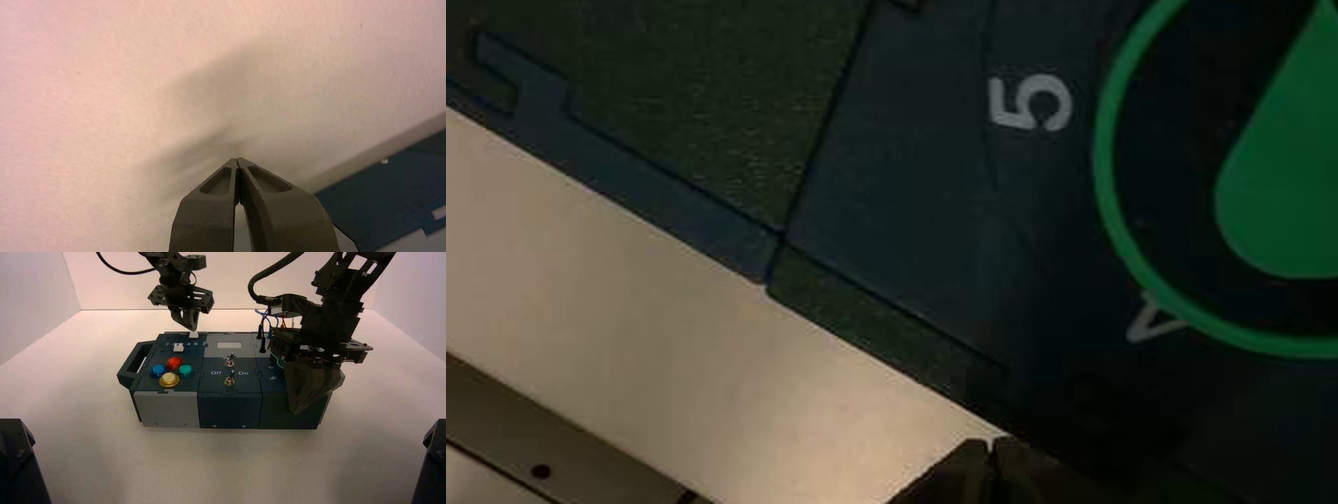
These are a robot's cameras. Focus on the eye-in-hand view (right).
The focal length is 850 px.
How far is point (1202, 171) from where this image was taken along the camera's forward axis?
83mm

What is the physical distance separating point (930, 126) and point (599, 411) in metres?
0.207

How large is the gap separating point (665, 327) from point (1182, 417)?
17.6cm

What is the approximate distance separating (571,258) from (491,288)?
0.036 m

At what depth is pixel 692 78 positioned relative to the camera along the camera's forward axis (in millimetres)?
118

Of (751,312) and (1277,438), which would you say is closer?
(1277,438)

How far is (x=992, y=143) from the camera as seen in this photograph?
0.106m

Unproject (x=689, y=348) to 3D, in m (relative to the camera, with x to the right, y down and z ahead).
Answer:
(-0.059, 0.029, 0.253)

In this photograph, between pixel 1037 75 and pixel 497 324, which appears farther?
pixel 497 324

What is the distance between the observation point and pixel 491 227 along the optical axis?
258 millimetres

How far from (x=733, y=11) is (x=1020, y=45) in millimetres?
38

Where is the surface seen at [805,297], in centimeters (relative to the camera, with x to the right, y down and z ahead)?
(-1.2, 0.7, 12.6)

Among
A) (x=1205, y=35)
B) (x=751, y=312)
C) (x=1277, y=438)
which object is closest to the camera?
(x=1205, y=35)

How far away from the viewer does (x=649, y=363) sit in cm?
26.1

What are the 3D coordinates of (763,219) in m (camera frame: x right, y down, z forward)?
(-0.018, -0.004, 0.123)

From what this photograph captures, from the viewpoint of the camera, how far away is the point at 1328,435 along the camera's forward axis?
0.344 feet

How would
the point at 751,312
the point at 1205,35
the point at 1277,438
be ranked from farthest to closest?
the point at 751,312, the point at 1277,438, the point at 1205,35

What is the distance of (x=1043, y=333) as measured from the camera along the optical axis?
11.4cm

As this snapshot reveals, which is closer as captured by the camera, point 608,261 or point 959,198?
point 959,198

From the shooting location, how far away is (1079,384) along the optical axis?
115 millimetres

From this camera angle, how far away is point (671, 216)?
0.128 metres

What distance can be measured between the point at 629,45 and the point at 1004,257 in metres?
0.058

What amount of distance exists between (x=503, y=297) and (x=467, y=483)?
25.7 centimetres
